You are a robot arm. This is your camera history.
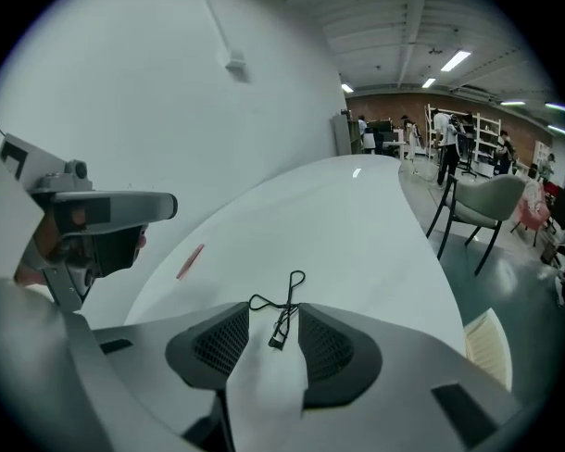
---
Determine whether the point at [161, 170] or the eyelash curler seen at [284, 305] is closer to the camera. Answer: eyelash curler seen at [284, 305]
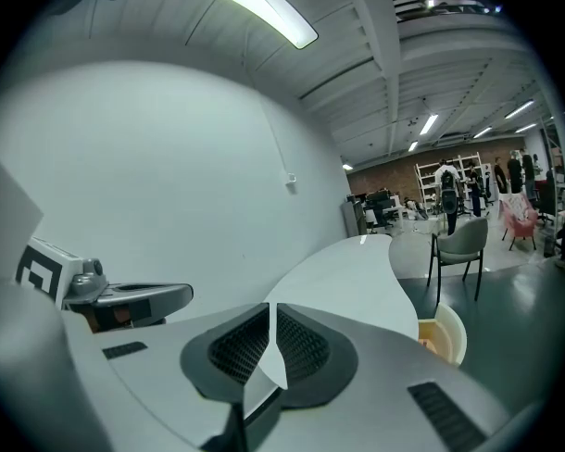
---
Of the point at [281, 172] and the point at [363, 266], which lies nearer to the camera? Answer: point at [363, 266]
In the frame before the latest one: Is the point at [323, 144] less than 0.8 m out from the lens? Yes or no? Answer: no
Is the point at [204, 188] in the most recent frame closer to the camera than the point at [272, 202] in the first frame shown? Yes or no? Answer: no
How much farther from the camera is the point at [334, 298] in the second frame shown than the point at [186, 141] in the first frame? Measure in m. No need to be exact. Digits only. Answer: 0.12
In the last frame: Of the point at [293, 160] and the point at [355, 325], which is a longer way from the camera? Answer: point at [293, 160]
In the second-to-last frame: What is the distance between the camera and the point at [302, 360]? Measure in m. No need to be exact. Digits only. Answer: 0.10
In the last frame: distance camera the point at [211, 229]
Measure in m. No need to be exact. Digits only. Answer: 0.53
